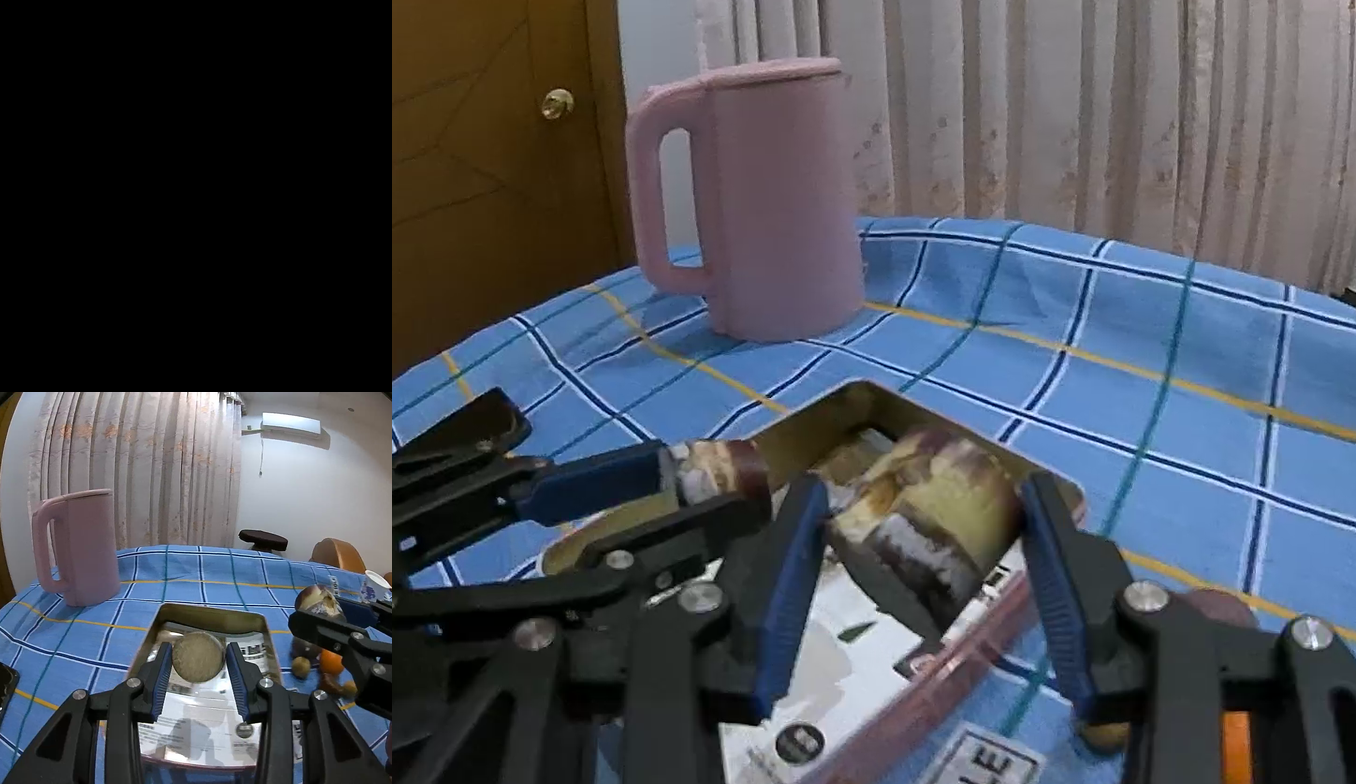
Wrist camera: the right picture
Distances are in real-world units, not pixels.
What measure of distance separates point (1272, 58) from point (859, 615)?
1.91 meters

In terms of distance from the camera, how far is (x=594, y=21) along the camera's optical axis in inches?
31.64

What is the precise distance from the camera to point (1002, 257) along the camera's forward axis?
452mm

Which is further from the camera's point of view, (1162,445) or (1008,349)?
(1008,349)

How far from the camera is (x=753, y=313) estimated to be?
445mm

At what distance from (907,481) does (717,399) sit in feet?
1.00

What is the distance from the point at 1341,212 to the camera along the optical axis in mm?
1645

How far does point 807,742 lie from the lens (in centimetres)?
18.8

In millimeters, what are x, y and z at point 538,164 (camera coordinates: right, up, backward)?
(-640, 407, -881)

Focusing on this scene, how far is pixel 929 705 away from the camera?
178mm

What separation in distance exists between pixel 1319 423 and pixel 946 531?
33.8cm

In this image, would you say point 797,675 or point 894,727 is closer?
point 894,727

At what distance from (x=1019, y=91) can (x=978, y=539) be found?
1.26 meters

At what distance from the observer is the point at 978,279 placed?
457 mm

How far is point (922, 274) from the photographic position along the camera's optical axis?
49.4 cm

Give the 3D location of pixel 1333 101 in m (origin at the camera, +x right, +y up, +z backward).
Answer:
(1.626, 1.001, -1.345)

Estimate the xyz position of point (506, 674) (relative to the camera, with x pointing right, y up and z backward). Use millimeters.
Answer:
(-50, -39, -59)

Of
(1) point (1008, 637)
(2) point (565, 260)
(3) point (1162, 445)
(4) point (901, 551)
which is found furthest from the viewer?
(2) point (565, 260)

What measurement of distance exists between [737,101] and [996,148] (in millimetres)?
912

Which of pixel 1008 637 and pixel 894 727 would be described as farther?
pixel 1008 637

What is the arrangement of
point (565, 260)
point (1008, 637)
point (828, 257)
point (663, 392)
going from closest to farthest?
point (1008, 637), point (663, 392), point (828, 257), point (565, 260)

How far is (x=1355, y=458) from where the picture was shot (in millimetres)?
266

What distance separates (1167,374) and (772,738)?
0.33 metres
